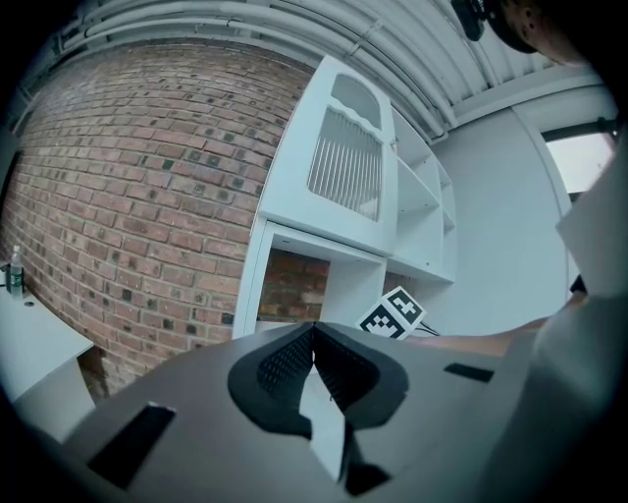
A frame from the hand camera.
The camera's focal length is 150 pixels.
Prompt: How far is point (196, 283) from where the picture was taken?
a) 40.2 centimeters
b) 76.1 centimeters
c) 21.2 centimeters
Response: a

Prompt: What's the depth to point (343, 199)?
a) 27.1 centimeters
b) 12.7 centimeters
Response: a

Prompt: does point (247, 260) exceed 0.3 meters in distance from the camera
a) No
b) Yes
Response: a

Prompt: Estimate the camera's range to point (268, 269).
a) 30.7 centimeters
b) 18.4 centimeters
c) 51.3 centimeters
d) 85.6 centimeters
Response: c

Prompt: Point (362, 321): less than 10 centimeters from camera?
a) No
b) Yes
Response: a

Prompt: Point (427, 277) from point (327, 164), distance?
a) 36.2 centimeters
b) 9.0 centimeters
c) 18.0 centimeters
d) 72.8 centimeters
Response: d

